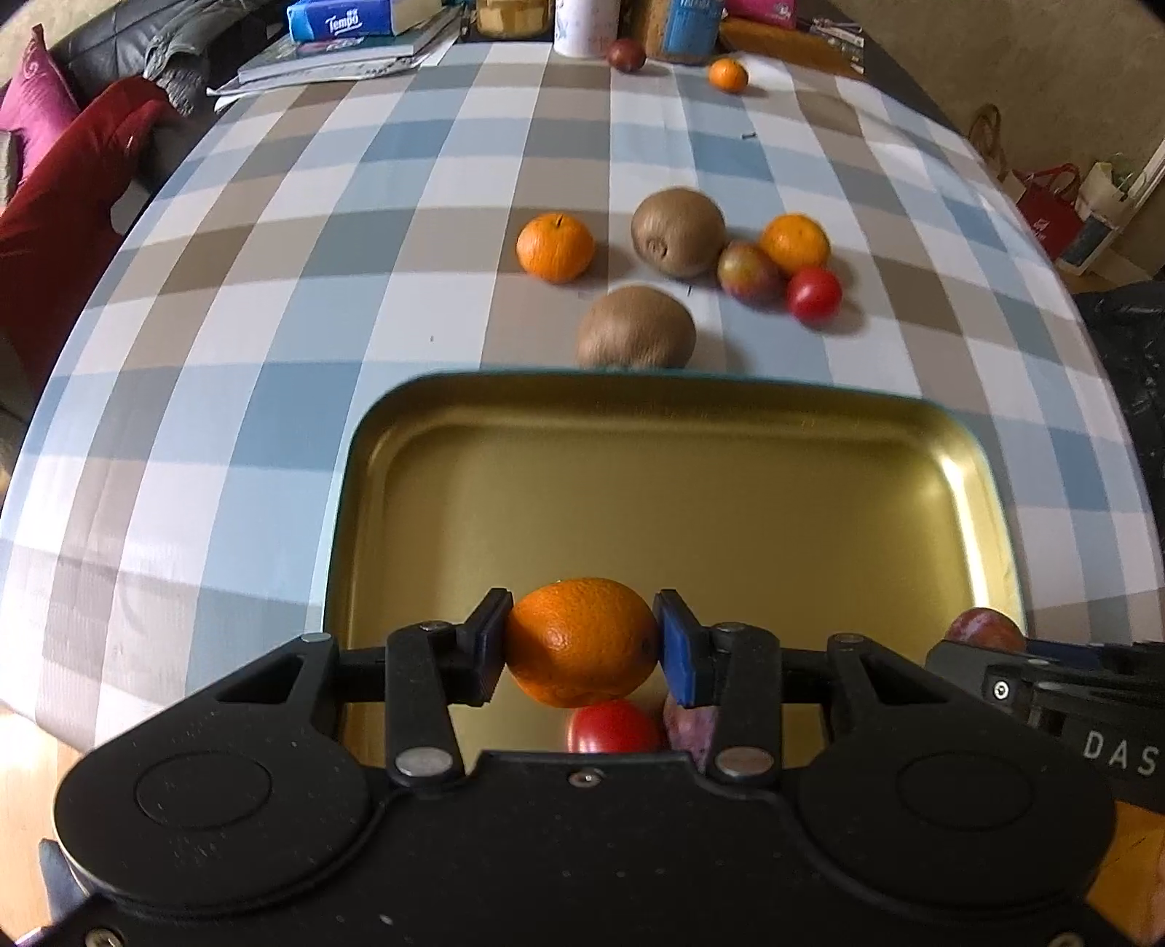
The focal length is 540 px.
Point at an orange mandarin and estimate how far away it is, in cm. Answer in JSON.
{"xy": [578, 642], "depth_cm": 12.8}
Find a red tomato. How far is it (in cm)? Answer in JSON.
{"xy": [611, 727], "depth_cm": 18.1}
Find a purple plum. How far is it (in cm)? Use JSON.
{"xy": [689, 725], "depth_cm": 18.0}
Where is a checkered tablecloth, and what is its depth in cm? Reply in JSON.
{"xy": [290, 363], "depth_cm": 26.8}
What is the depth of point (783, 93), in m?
0.438
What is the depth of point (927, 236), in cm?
35.9
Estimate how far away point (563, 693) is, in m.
0.130
